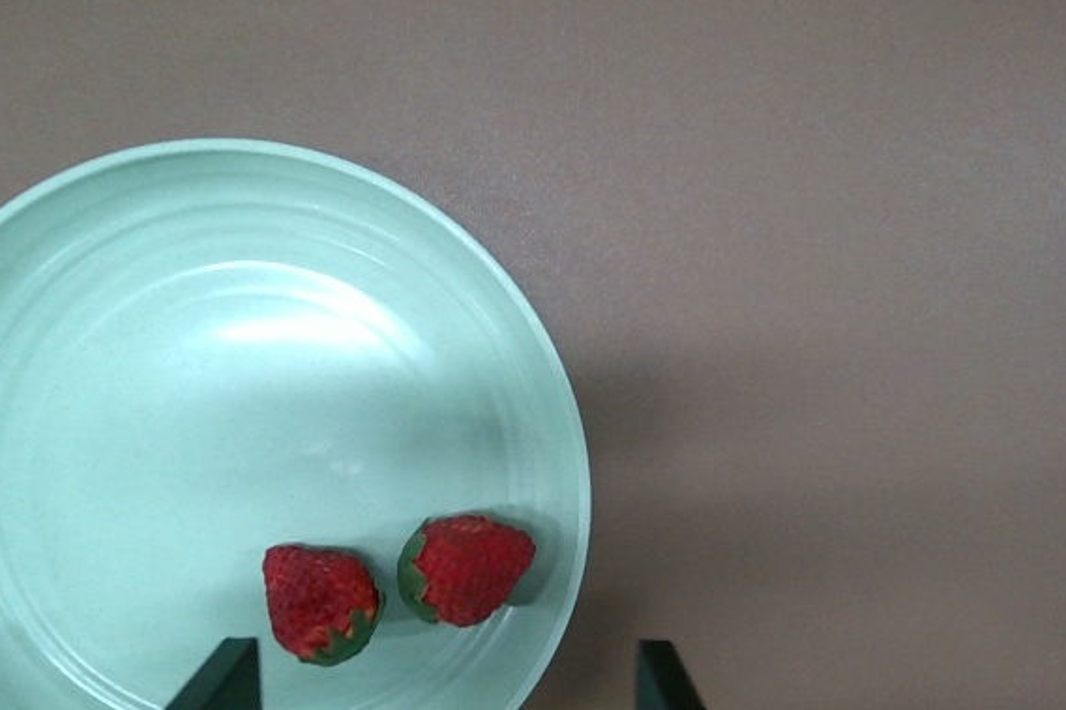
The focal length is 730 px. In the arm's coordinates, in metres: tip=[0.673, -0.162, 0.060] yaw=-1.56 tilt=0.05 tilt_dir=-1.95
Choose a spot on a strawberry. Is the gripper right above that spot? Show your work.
Strawberry: at (461, 562)
Where the gripper would land: (451, 601)
Error right in the image ≈ 0.003 m
Error up in the image ≈ 0.010 m
Image right, in the arm's axes = (cos(yaw), sin(yaw)) = (cos(-1.56), sin(-1.56)) = (0.011, -1.000)
Image up, in the arm's axes = (-sin(yaw), cos(yaw)) = (1.000, 0.011)
Move = error right · image right + error up · image up = 0.003 · (0.011, -1.000) + 0.010 · (1.000, 0.011) = (0.010, -0.003) m
Target = tip + move = (0.673, -0.162) + (0.010, -0.003) = (0.683, -0.165) m
Distance to move = √(0.010² + (-0.003)²) = 0.010 m
Lined up (within 0.02 m)? 0.010 < 0.02, so yes
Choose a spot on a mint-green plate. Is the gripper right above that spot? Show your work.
Mint-green plate: at (203, 353)
Where the gripper would land: (451, 601)
Error right in the image ≈ -0.071 m
Error up in the image ≈ 0.068 m
Image right, in the arm's axes = (cos(yaw), sin(yaw)) = (cos(-1.56), sin(-1.56)) = (0.011, -1.000)
Image up, in the arm's axes = (-sin(yaw), cos(yaw)) = (1.000, 0.011)
Move = error right · image right + error up · image up = -0.071 · (0.011, -1.000) + 0.068 · (1.000, 0.011) = (0.067, 0.072) m
Target = tip + move = (0.673, -0.162) + (0.067, 0.072) = (0.740, -0.090) m
Distance to move = √(0.067² + 0.072²) = 0.098 m
Lined up (within 0.02 m)? 0.098 ≥ 0.02, so no
